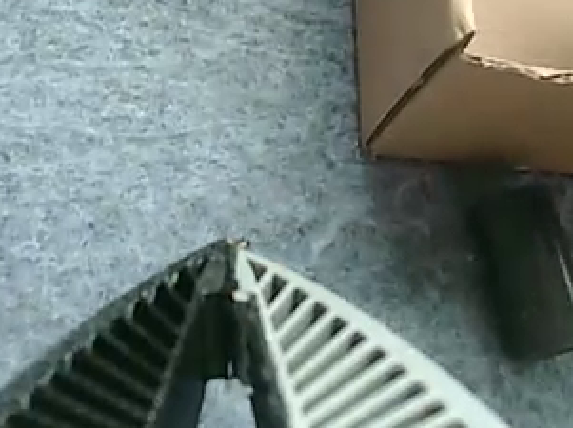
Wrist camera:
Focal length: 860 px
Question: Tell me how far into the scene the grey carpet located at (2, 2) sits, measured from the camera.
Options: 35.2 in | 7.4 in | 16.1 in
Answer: 7.4 in

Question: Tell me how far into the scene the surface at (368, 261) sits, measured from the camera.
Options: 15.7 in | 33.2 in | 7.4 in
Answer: 7.4 in

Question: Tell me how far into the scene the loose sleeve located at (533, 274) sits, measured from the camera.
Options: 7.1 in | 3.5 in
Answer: 7.1 in

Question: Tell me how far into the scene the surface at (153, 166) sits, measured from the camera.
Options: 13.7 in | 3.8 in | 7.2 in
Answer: 7.2 in

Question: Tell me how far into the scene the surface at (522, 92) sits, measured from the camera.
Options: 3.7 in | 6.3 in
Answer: 6.3 in

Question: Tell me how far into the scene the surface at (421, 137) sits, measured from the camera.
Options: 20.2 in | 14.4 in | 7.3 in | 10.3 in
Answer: 7.3 in

